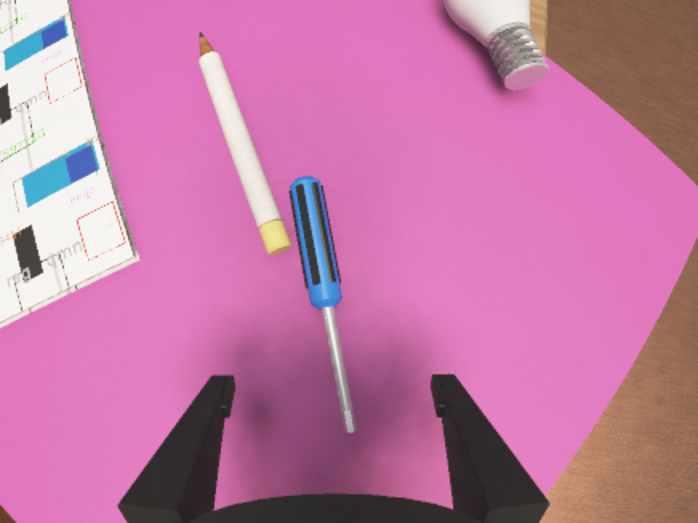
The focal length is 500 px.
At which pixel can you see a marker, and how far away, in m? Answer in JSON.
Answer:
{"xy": [244, 151], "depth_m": 0.228}

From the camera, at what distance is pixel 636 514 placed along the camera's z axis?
929mm

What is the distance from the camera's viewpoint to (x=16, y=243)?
0.720ft

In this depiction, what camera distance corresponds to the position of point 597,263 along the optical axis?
0.770ft

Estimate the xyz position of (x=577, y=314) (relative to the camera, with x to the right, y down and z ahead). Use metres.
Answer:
(0.113, 0.027, 0.230)

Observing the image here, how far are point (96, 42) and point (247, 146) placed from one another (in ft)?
0.427

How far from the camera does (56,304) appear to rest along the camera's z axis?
0.223 m

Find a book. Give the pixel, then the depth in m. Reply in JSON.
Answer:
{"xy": [40, 181], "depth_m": 0.226}

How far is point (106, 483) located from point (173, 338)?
0.083m

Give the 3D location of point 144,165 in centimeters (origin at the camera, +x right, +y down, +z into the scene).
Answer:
(-10.5, -4.9, 23.8)

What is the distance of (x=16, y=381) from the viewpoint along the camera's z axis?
0.705ft

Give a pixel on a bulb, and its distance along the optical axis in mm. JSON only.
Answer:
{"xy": [497, 15], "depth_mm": 219}

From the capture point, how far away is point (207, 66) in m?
0.237

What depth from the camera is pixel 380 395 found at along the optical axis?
0.220m

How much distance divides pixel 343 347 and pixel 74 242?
141mm

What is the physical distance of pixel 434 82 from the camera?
0.251 meters

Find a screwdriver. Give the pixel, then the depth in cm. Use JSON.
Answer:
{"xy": [322, 275], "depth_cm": 21.5}
